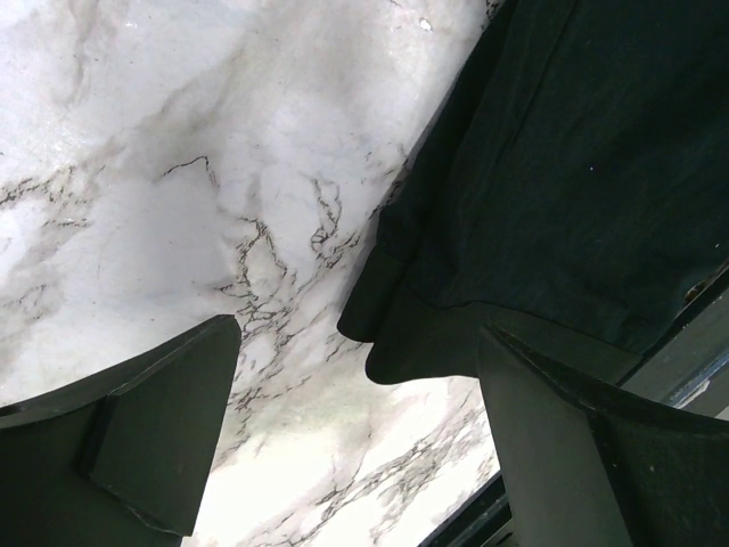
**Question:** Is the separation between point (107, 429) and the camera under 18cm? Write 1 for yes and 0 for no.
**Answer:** 1

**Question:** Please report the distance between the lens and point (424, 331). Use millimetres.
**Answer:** 175mm

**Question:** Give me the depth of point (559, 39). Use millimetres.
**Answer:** 141mm

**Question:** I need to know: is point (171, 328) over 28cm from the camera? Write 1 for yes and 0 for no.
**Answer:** 0

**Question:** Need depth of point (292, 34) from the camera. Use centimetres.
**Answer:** 12.7cm

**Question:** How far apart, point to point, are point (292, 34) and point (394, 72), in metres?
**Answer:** 0.034m

